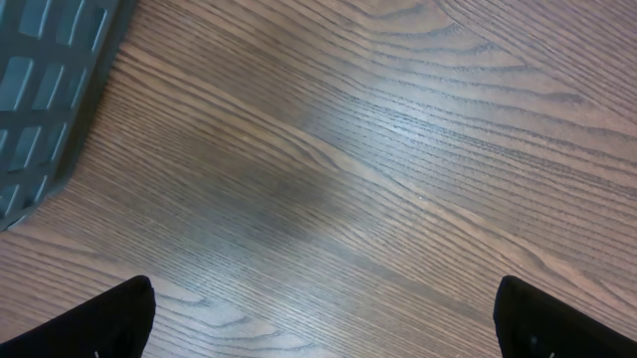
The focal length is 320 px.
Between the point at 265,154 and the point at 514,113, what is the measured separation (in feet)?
0.648

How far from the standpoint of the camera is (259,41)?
0.236 m

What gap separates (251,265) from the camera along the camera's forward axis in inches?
10.52

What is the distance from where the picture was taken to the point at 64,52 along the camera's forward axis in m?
0.165

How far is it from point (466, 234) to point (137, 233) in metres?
0.269

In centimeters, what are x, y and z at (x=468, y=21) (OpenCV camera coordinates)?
(11.0, -11.8, 23.8)

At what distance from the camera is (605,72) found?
0.815ft

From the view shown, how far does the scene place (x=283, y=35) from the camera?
9.27 inches

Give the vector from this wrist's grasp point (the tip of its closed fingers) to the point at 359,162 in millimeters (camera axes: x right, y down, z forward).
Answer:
(32, -47, 159)

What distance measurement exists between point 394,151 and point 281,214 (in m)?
0.103

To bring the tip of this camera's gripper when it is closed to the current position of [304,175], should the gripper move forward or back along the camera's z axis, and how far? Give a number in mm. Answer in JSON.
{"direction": "forward", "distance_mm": 160}

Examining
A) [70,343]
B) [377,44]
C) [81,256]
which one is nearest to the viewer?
[70,343]

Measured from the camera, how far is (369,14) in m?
0.235

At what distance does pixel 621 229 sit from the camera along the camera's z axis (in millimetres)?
273

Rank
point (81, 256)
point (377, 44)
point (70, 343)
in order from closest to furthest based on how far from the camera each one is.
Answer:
point (70, 343) < point (377, 44) < point (81, 256)

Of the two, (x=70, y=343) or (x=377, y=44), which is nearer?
(x=70, y=343)

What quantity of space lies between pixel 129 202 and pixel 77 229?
0.163 feet

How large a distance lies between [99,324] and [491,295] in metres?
0.099

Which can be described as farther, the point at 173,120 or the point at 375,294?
the point at 375,294

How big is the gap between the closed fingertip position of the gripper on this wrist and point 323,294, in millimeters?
190

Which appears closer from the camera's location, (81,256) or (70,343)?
(70,343)

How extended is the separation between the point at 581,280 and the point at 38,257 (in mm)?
460

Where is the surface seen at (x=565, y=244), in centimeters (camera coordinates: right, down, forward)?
(21.1, 5.5, 27.4)

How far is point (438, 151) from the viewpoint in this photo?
10.05 inches

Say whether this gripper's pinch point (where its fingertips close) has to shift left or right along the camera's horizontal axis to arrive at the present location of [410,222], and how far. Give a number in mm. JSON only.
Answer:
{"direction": "right", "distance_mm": 75}

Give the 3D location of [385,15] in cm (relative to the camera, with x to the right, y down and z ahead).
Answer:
(4.8, -12.1, 23.5)

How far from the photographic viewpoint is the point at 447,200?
0.863ft
